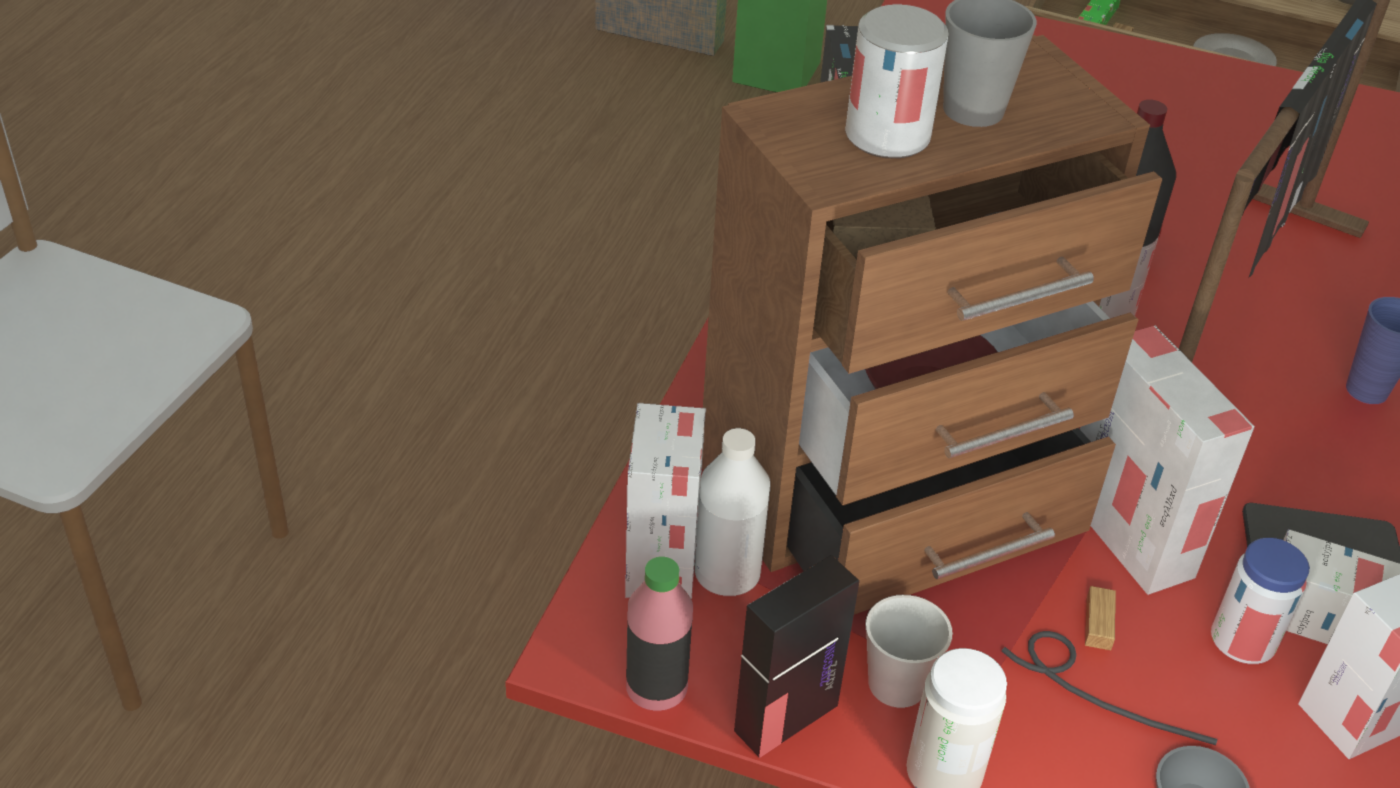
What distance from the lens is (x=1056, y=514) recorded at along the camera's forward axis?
160.0 cm

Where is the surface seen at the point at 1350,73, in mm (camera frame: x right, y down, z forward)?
(737, -363, 1811)

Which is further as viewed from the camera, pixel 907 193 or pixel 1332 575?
pixel 1332 575

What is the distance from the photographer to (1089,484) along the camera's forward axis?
159.1 centimetres

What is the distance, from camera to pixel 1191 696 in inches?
59.85

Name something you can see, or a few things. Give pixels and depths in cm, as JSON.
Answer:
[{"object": "block", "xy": [1100, 618], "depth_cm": 156.1}]

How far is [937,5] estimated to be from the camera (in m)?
2.479

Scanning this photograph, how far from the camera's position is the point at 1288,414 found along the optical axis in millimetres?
1821

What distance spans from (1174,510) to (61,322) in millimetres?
1587

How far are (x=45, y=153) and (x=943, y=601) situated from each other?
252.8 centimetres

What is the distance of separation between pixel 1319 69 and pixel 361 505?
1.672 metres

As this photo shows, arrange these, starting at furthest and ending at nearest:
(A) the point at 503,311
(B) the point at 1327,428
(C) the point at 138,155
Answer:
1. (C) the point at 138,155
2. (A) the point at 503,311
3. (B) the point at 1327,428

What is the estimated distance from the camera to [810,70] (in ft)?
12.180

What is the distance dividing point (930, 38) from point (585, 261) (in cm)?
194.3

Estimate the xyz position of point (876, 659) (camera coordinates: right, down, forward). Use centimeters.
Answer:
(16.1, 24.2, 145.5)

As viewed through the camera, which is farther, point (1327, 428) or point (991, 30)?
point (1327, 428)

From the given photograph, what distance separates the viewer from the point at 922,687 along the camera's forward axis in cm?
147.5

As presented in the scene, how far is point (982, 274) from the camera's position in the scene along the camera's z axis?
4.492ft
